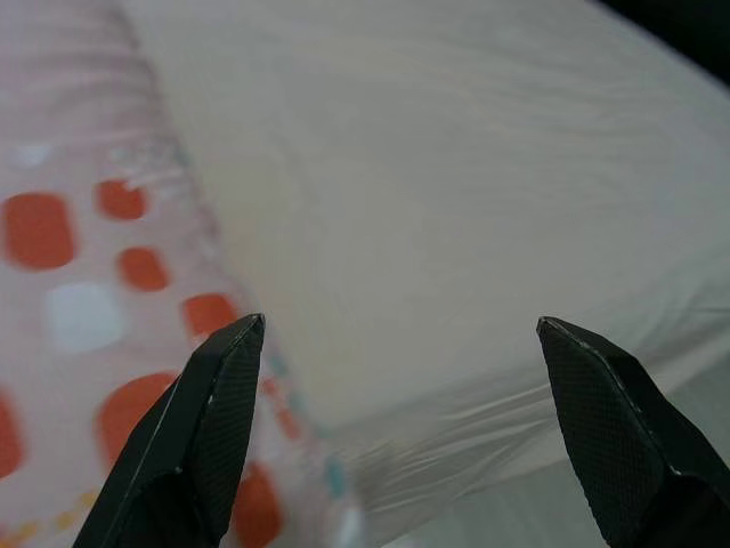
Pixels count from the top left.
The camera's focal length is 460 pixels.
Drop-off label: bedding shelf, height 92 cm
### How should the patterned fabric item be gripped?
Pinch a fold or edge of the soft fabric gently and lift slowly so it doesn't slip.

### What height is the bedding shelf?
The bedding shelf is at a height of 92 cm.

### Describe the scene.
A soft pink fabric item with orange and white rounded patches lies on the left, beside a large pale, slightly wrinkled sheet-like surface. Two dark gripper fingers reach in from the bottom. The picture is dim and blurry.

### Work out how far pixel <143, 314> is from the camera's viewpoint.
Roughly 16.8 cm

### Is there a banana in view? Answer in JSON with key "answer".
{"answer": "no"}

